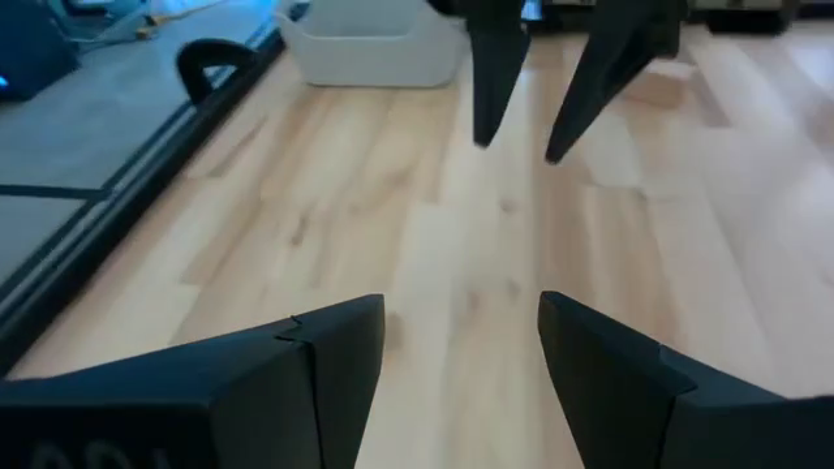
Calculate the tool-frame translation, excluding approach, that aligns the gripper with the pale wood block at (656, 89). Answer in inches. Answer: Right 8.1 inches / up 2.1 inches
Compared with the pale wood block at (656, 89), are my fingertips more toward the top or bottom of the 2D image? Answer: Bottom
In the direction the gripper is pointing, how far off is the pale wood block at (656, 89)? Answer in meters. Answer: 0.317 meters
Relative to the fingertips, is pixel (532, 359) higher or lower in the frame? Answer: Lower
